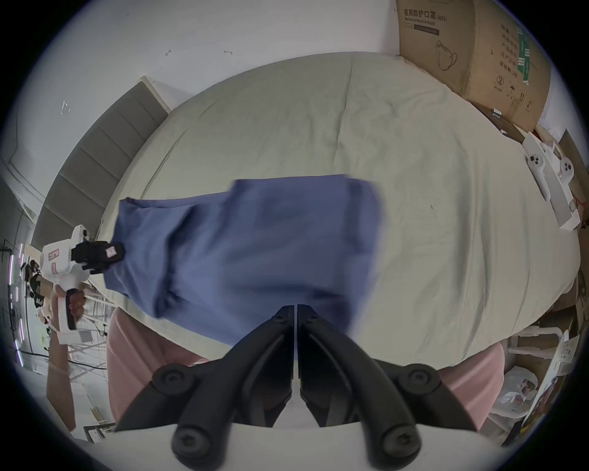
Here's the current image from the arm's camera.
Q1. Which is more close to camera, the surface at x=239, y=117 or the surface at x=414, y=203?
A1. surface at x=414, y=203

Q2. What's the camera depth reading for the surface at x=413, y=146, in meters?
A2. 0.201

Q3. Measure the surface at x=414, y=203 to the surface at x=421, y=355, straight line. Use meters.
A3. 0.165

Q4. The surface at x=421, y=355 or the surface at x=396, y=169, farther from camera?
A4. surface at x=396, y=169

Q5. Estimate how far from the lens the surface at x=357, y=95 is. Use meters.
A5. 0.285

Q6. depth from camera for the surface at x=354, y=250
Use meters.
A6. 0.162

